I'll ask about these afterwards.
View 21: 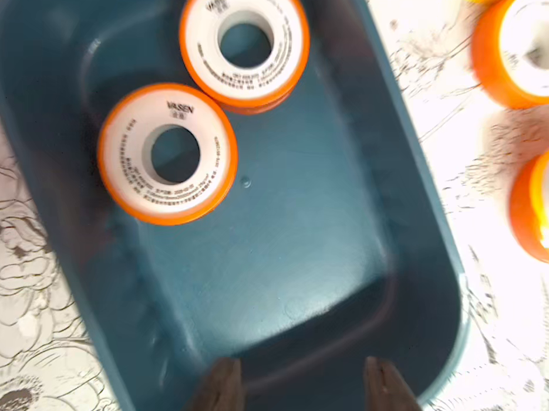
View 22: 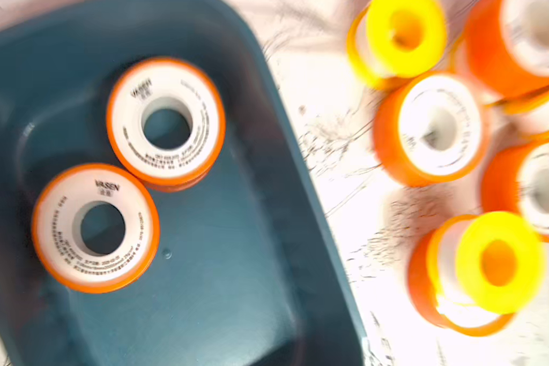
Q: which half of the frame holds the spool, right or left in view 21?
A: left
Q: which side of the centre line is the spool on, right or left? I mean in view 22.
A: left
